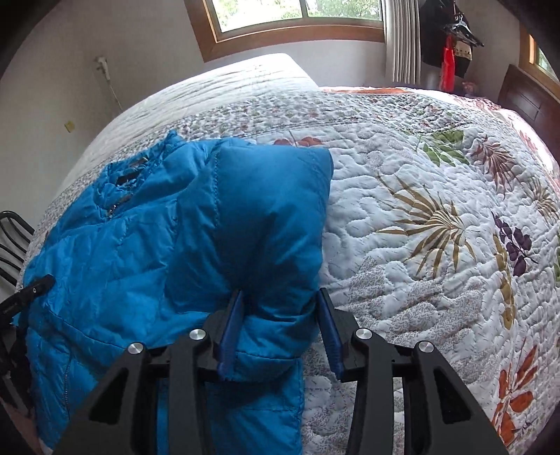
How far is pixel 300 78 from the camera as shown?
402 mm

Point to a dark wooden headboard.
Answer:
(525, 102)

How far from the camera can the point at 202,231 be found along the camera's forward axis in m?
0.12

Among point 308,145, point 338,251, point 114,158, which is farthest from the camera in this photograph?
point 114,158

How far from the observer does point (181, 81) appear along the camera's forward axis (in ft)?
3.98

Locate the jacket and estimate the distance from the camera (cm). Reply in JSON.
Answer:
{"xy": [122, 252], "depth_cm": 15.6}

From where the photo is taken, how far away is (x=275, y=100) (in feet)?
1.02

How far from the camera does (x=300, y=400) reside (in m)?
0.09

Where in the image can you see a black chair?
(11, 238)

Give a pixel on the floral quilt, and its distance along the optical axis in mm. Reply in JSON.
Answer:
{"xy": [420, 209], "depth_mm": 152}

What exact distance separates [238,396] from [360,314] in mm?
89

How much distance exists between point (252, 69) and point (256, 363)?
0.76 metres

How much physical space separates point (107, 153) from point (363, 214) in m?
0.64

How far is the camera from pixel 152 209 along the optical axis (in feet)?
0.60

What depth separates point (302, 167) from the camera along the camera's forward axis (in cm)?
14.1

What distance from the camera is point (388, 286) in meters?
0.13

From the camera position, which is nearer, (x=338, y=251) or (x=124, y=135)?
(x=338, y=251)

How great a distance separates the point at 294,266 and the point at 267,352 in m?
0.05

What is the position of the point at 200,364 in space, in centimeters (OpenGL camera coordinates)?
(-2.8, -4.4, -6.3)

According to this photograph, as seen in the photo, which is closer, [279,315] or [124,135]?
[279,315]

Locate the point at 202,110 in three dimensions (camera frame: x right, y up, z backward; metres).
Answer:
(-0.160, 0.268, -0.369)
